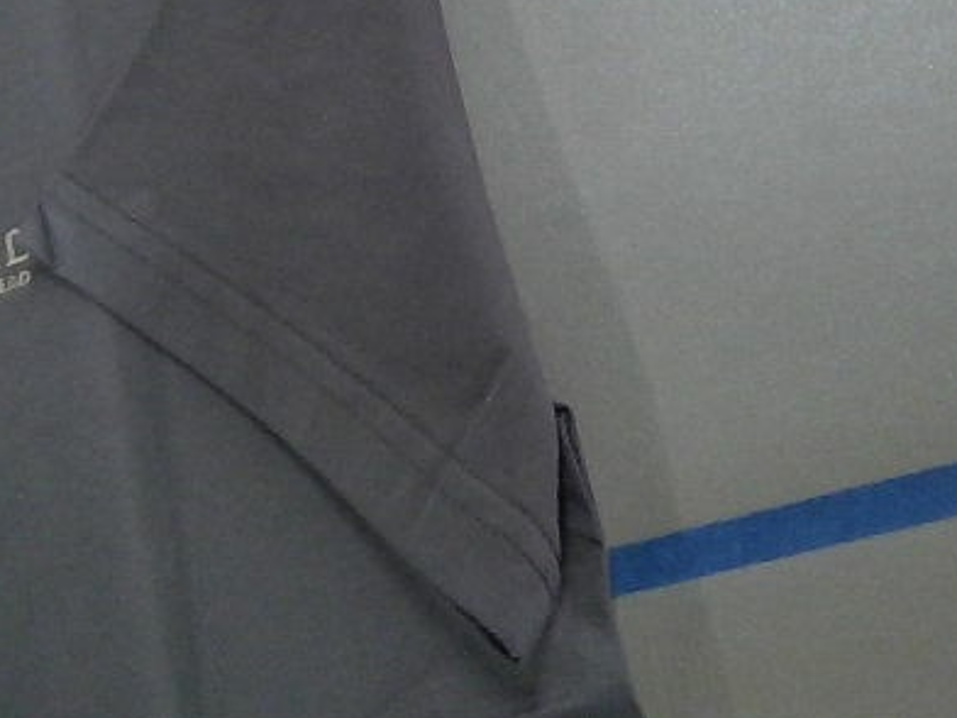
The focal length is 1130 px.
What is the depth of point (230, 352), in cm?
27.3
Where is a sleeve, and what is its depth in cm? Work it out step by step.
Location: (269, 199)
Endpoints: (38, 254), (473, 150)
Apparent size = √((473 - 38)² + (254 - 150)²) = 447 px
True size ≈ 11.7 cm
Distance = focal length × true size / apparent size = 1130 × 11.7 / 447 = 29.6 cm
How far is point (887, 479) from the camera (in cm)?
22.8
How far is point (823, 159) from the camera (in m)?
0.246
